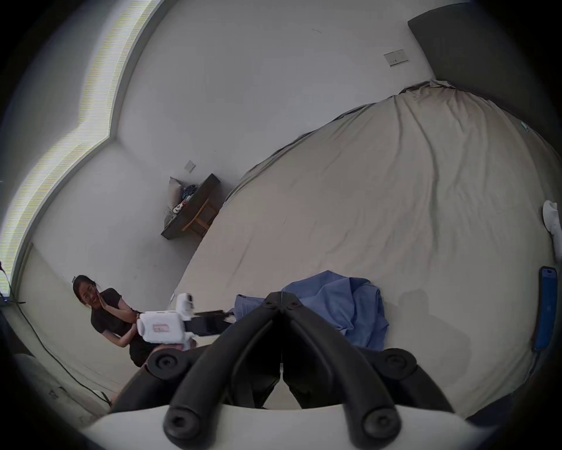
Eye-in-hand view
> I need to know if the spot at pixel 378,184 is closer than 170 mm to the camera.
No.
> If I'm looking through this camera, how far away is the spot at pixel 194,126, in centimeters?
Its depth is about 127.5 cm.
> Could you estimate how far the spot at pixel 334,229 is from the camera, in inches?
About 16.6 in from the camera.
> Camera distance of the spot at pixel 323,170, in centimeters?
It's roughly 65.4 cm from the lens.
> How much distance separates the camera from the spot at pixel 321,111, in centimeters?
It's roughly 102.6 cm from the lens.
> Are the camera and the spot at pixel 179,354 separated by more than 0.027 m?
Yes.
